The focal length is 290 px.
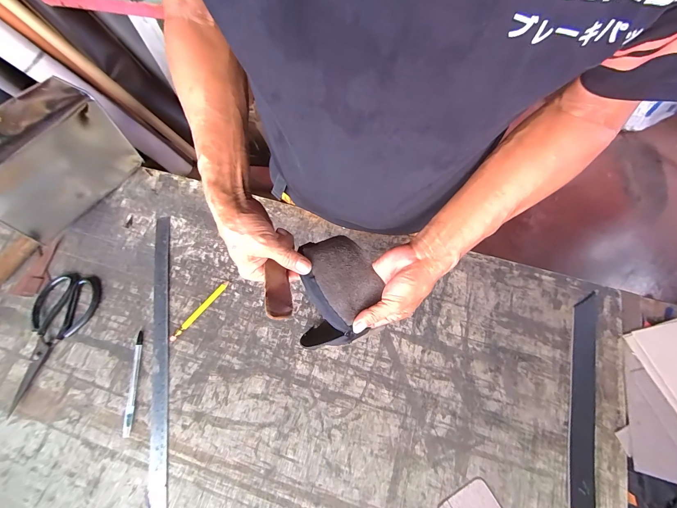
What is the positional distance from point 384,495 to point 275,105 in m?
0.493

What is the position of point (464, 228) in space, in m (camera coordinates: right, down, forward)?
(0.139, -0.028, 0.322)

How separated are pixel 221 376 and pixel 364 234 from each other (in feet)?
1.089

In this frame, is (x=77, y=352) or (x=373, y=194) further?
(x=77, y=352)

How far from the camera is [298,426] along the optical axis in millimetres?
427

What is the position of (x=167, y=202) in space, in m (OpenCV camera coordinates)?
(-0.337, -0.100, 0.571)

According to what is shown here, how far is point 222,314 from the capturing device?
0.489 m

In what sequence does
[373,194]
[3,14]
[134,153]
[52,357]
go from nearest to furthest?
[373,194]
[52,357]
[134,153]
[3,14]

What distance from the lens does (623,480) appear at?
0.393 metres

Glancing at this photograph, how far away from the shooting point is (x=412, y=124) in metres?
0.232

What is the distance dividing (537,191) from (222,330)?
48.0 centimetres

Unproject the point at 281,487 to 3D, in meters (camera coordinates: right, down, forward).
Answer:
(-0.079, 0.325, 0.403)

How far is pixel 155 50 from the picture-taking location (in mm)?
1202

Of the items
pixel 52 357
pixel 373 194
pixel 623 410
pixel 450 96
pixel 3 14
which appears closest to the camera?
pixel 450 96

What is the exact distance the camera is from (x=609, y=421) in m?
0.414

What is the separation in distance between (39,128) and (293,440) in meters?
0.601

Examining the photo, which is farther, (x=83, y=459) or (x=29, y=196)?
(x=29, y=196)

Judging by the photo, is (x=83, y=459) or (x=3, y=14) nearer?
(x=83, y=459)

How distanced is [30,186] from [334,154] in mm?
616

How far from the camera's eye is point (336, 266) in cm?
35.6

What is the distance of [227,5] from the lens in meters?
0.211

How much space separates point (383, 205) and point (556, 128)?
0.616ft

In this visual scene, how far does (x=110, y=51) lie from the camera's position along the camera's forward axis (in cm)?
125.6
